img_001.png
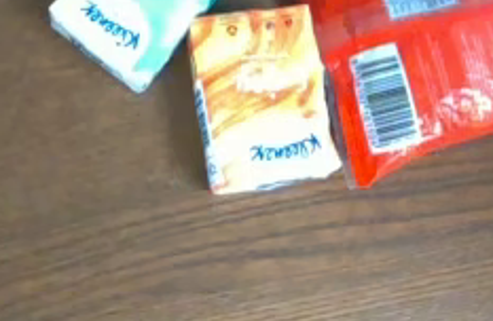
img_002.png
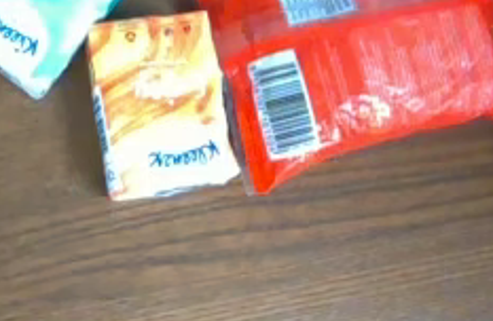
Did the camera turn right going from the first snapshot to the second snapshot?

Yes.

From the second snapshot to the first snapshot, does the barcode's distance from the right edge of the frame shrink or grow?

Shrink.

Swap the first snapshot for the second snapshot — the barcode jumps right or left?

Left.

